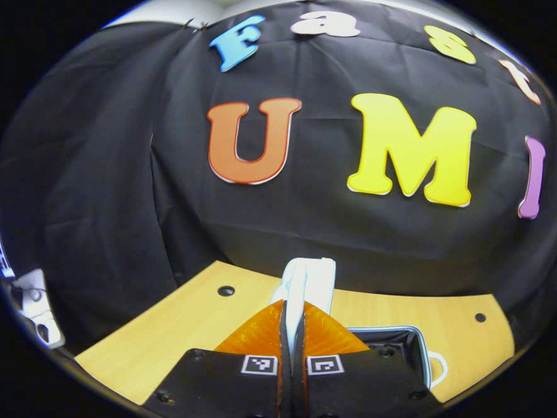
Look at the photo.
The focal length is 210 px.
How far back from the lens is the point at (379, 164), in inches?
16.2 inches
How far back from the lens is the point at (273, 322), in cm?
9.9 centimeters
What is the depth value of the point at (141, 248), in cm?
60.4 centimeters
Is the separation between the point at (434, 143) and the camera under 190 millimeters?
no
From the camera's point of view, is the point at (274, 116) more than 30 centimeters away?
yes
